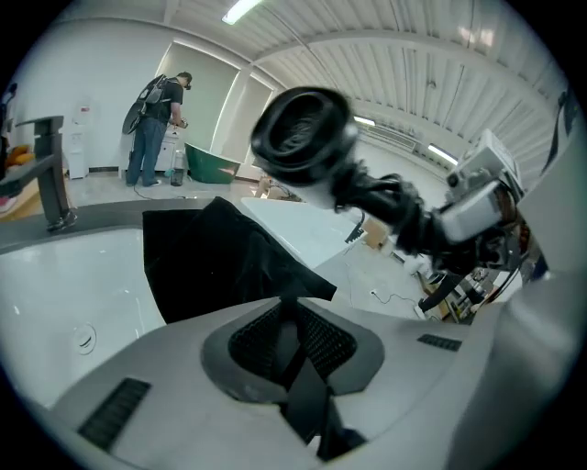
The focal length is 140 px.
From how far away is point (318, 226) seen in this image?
114.2cm

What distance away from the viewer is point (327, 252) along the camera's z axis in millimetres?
806

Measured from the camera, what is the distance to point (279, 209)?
3.571ft

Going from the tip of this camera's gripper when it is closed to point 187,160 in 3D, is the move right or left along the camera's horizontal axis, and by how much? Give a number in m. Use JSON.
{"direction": "left", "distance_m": 2.013}

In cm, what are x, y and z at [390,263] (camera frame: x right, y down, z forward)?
(248.0, 80.6, 297.9)

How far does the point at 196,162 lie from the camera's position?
214.5cm

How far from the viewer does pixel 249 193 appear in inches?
121.04

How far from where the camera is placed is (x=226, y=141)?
9.315ft

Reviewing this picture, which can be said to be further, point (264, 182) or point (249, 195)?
point (249, 195)

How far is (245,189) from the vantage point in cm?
315.3

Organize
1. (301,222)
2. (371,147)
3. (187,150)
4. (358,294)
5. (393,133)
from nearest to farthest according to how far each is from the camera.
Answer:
(301,222)
(358,294)
(187,150)
(393,133)
(371,147)

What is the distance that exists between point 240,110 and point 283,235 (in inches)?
142.55

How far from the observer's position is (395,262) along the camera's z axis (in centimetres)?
321.1

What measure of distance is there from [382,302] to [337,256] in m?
1.51

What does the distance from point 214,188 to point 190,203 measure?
102.57 inches

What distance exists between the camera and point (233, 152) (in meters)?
3.16

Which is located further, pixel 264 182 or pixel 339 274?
pixel 264 182

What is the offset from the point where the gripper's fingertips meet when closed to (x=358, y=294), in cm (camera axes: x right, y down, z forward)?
(87.7, 77.2, 151.8)

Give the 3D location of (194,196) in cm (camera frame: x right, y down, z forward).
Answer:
(-150.4, -54.7, 187.7)

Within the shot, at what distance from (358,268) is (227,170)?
3265 millimetres

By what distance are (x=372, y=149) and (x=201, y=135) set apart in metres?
4.59

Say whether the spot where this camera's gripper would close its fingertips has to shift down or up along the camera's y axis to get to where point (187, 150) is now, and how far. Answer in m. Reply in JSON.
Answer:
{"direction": "up", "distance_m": 1.575}

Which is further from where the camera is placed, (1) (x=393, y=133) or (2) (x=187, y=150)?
(1) (x=393, y=133)

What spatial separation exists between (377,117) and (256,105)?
307.0 cm

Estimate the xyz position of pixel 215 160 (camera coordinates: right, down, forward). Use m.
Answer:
(-1.485, -1.420, 2.362)

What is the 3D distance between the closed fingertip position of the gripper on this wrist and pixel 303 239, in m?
0.72

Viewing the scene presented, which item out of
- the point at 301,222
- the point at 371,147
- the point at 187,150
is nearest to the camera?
the point at 301,222
